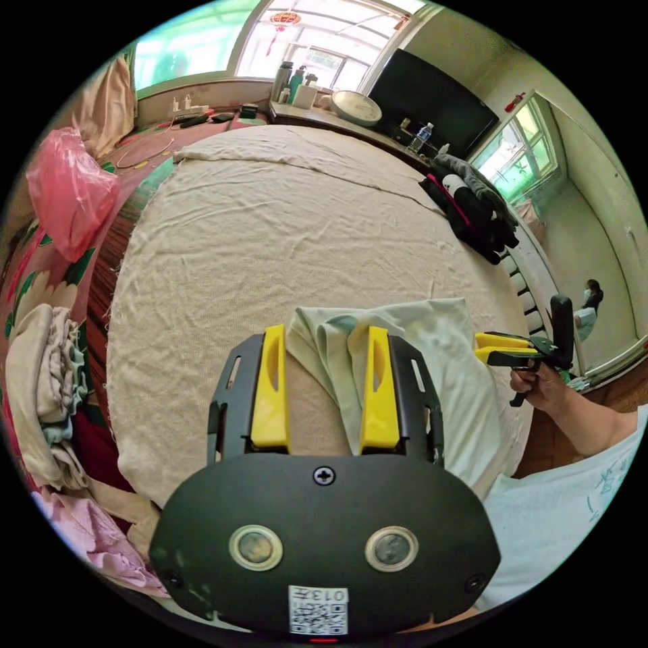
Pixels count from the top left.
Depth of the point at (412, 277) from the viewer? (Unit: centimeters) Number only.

29.2

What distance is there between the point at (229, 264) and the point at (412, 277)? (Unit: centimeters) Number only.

27.1

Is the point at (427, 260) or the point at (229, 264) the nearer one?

point at (229, 264)

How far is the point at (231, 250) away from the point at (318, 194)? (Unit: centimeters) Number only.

20.4

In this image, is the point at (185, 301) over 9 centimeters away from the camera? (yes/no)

yes

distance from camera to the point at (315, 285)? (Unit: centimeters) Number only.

21.7

